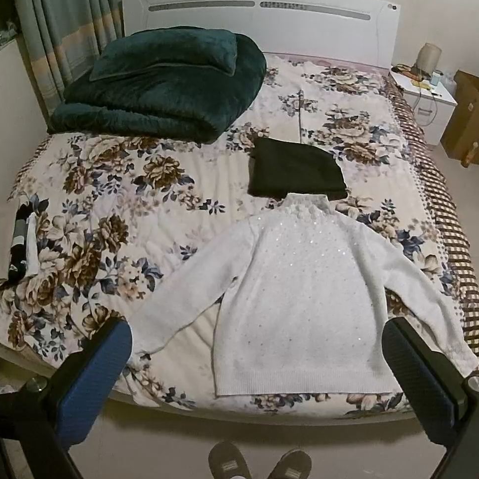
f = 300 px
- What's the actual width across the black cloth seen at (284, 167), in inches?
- 11.3 in
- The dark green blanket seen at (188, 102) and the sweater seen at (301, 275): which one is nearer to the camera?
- The sweater is in front.
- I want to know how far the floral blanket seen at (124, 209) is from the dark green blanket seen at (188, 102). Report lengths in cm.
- Around 44.6 cm, point to point.
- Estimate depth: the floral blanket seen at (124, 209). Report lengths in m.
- Estimated at 0.869 m.
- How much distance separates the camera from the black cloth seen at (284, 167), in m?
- Approximately 0.955 m.
